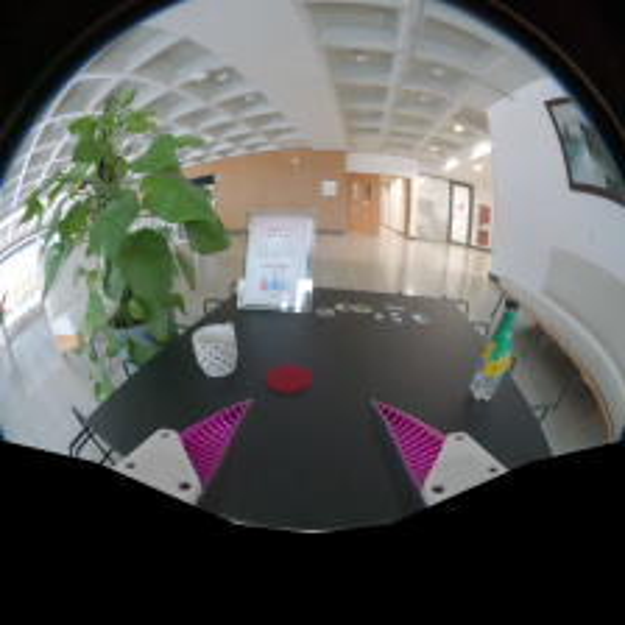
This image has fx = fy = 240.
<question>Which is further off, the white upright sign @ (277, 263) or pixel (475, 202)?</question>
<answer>pixel (475, 202)</answer>
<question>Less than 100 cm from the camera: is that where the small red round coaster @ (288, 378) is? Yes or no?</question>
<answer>Yes.</answer>
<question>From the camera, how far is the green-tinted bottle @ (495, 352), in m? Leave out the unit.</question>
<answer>0.344</answer>
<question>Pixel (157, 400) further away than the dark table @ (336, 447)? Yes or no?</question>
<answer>Yes.</answer>
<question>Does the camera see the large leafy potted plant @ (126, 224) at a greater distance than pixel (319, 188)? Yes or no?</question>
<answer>No.</answer>
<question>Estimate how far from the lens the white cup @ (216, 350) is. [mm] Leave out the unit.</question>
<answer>432</answer>
